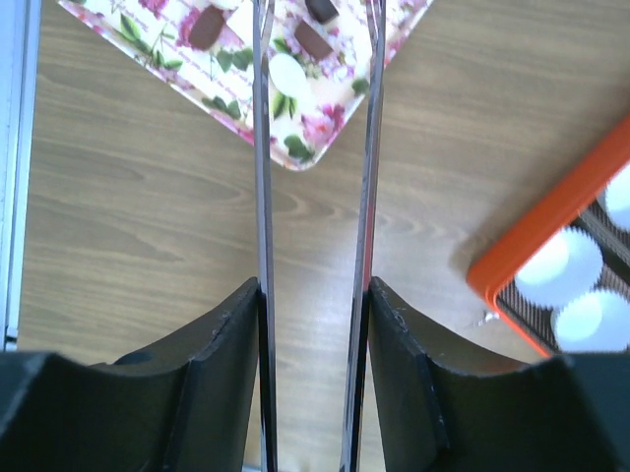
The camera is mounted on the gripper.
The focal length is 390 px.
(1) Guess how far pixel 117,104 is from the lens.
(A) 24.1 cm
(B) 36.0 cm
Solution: (B) 36.0 cm
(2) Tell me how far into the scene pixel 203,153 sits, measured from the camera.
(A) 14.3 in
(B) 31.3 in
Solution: (A) 14.3 in
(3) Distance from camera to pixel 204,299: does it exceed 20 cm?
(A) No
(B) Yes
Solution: (B) Yes
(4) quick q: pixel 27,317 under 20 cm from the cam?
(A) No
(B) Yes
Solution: (A) No
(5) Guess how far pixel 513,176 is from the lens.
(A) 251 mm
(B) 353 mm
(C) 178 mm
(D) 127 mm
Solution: (B) 353 mm
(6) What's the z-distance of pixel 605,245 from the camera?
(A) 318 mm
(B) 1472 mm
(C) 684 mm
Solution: (A) 318 mm
